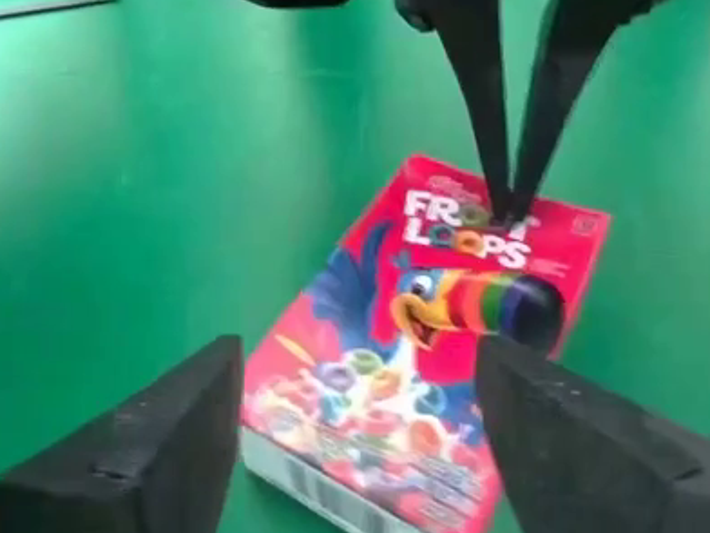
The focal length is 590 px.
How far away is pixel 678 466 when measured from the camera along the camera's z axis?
6.4 centimetres

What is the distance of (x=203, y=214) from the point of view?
0.258 m

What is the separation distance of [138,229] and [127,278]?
28 mm

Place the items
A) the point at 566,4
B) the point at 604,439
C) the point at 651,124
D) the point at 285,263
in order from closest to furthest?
the point at 604,439
the point at 566,4
the point at 285,263
the point at 651,124

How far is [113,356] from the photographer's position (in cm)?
21.1

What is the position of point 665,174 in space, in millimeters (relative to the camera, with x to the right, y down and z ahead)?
(135, -40, 267)

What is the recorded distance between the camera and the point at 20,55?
1.153 ft

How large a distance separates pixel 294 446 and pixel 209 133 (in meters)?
0.197

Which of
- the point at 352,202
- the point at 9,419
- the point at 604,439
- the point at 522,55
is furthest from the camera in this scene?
the point at 522,55

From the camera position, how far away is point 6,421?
196 millimetres

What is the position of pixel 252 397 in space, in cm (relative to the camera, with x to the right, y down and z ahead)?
(-2.7, 3.4, 15.1)

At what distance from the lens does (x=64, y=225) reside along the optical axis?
25.6 centimetres

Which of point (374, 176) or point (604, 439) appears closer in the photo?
point (604, 439)

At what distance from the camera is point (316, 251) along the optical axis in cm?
24.2

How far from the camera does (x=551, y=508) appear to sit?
83mm

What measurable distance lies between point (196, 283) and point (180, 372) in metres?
0.151

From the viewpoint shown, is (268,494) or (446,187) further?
(446,187)

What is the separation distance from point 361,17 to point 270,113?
10.5 cm

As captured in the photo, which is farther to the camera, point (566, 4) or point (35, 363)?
point (35, 363)

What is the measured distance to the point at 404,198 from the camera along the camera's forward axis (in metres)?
0.197

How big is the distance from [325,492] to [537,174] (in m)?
0.113

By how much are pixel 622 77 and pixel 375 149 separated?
140 millimetres

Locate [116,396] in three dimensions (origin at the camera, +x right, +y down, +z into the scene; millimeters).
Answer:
(-84, 46, 201)
